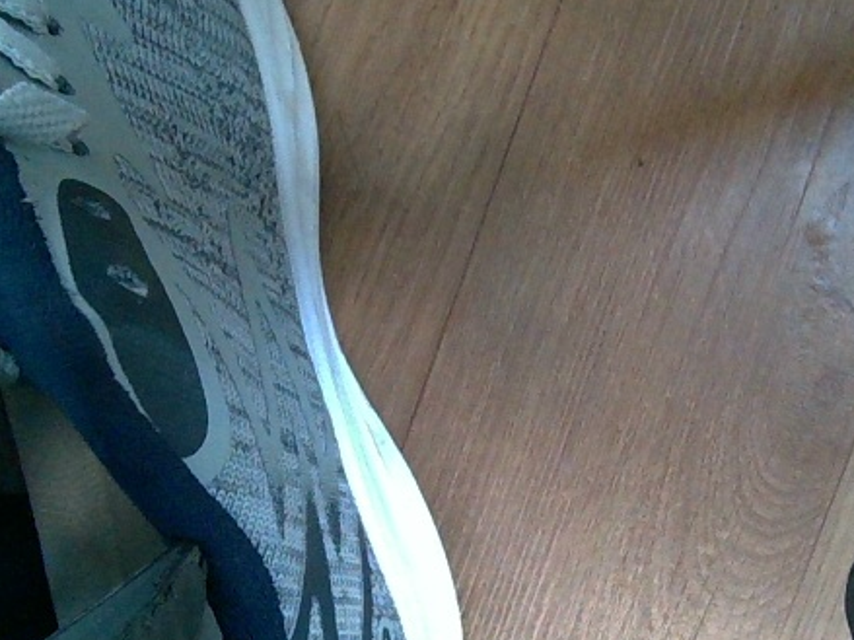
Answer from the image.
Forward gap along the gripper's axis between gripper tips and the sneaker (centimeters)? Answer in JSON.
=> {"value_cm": 1.8}
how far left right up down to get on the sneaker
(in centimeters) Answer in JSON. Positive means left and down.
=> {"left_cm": 5.4, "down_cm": -3.7}
